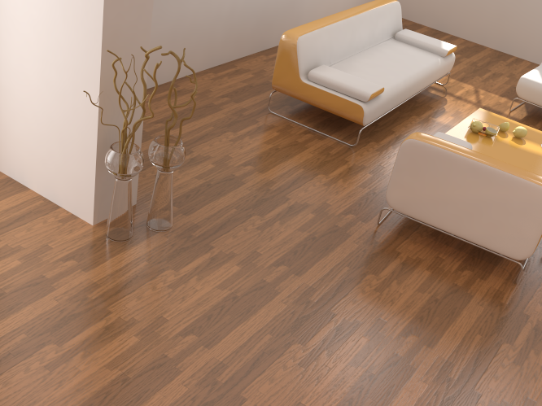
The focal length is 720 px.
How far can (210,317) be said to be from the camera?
3519 mm

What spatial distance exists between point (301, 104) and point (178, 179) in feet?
5.80

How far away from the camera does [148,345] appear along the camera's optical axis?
3282mm

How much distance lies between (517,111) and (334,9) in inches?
91.6

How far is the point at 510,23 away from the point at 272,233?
17.2 feet

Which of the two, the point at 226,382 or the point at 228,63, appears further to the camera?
the point at 228,63

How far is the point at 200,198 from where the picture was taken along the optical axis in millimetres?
4456

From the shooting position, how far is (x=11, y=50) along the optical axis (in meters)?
3.87

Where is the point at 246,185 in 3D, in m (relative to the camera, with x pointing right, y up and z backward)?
(-0.16, 0.12, -4.70)

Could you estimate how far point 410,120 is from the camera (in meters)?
6.12

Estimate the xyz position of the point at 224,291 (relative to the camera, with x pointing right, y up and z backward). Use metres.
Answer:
(-0.24, -0.46, -3.71)

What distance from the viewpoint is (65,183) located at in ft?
13.2

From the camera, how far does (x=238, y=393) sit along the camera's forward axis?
312 cm

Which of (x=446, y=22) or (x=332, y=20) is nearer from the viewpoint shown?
(x=332, y=20)

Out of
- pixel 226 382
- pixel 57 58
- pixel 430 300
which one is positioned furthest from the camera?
pixel 430 300

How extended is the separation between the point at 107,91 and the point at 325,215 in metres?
1.60

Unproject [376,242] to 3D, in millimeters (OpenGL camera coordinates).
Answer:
(639, -237, -4377)

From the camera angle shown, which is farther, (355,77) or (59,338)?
(355,77)

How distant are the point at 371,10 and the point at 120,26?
341 cm

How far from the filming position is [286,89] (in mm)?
5594

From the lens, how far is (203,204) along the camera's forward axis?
440cm

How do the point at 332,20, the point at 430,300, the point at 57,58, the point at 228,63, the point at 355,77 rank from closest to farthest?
the point at 57,58
the point at 430,300
the point at 355,77
the point at 332,20
the point at 228,63

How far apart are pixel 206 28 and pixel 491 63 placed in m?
3.48
